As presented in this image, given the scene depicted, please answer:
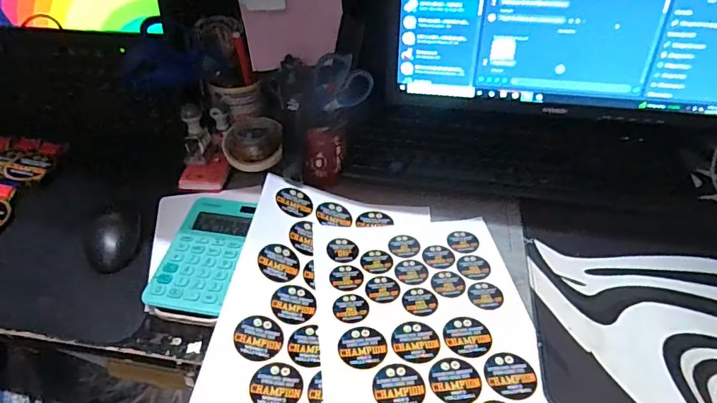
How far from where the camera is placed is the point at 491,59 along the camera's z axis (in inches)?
23.82

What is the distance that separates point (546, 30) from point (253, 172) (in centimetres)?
41.6

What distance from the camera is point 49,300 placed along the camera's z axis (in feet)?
1.64

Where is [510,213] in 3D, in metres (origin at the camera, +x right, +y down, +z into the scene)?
(0.189, 0.015, 0.604)

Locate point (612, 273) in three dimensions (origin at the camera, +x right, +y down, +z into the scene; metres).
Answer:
(0.280, 0.079, 0.535)

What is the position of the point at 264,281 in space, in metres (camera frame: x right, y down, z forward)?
(-0.097, 0.083, 0.501)

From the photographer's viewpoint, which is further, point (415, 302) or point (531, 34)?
point (531, 34)

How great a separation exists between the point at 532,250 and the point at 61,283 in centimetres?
51.8

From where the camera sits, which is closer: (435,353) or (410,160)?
(435,353)

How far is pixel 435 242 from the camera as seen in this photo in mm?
573

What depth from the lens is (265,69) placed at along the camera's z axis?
65.2 centimetres

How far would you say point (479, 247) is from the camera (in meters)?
0.56

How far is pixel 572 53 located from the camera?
58.4 centimetres

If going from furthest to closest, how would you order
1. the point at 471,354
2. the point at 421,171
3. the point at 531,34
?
the point at 421,171 → the point at 531,34 → the point at 471,354

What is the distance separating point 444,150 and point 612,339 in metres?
0.30

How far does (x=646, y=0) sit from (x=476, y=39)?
0.606 feet

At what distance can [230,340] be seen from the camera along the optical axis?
450 millimetres

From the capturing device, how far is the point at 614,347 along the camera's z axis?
0.46 meters

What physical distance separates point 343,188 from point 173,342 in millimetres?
273

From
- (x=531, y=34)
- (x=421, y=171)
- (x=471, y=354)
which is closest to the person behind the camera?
(x=471, y=354)

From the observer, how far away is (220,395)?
0.41 metres

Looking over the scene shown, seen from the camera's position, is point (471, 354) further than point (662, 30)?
No

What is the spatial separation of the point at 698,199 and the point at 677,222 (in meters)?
0.05
